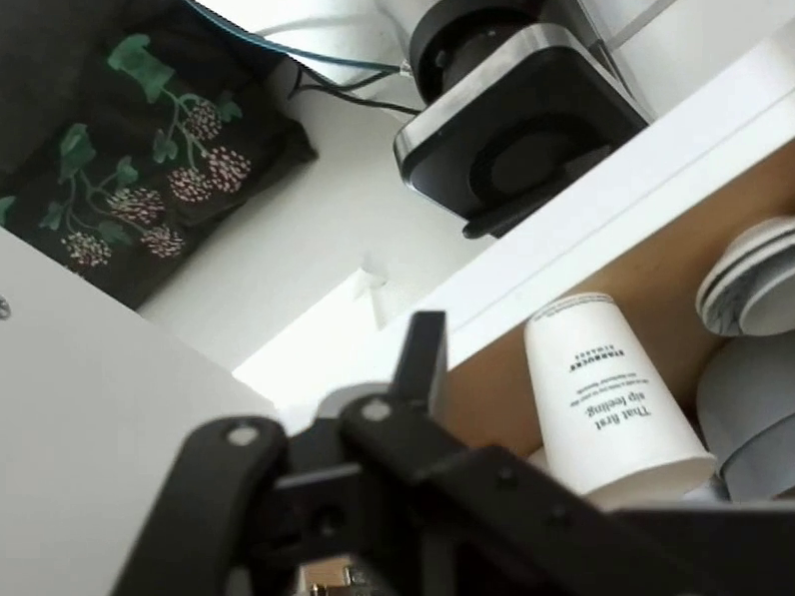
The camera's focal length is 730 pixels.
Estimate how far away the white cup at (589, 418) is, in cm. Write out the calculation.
Actual size ≈ 6.4 cm
Edges: (543, 448), (659, 373)
Apparent size = sqrt((659 - 543)^2 + (448 - 373)^2) = 138 px
Distance = focal length * actual size / apparent size = 730 * 6.4 / 138 = 33.9 cm
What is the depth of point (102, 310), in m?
0.338
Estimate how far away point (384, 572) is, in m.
0.111
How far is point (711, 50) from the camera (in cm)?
78.1
